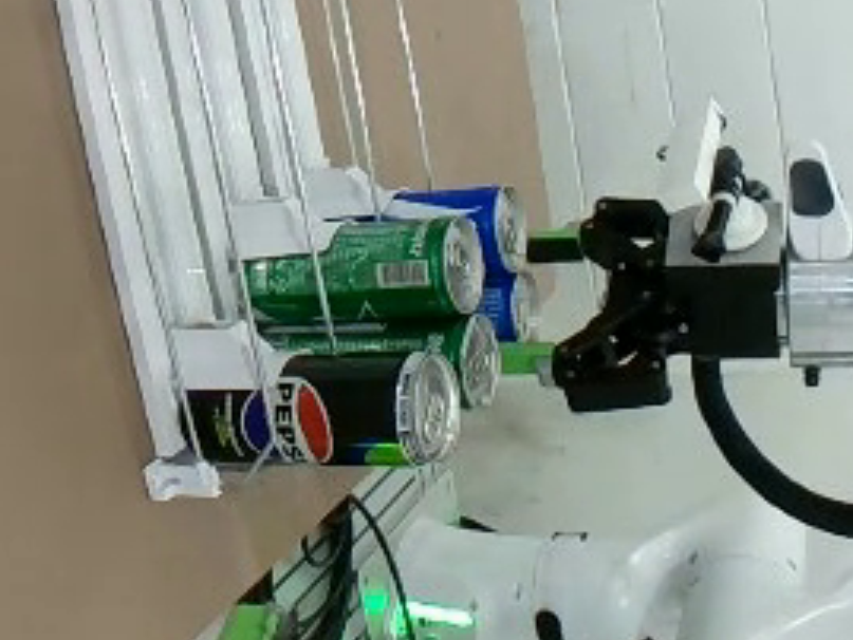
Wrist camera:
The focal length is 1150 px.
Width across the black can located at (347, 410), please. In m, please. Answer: 0.052
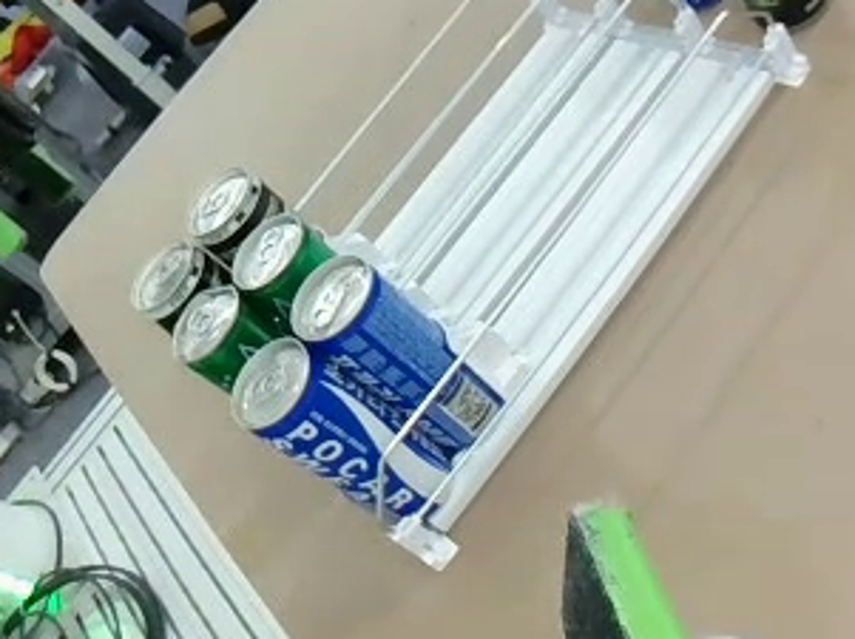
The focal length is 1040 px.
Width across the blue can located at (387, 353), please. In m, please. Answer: 0.055
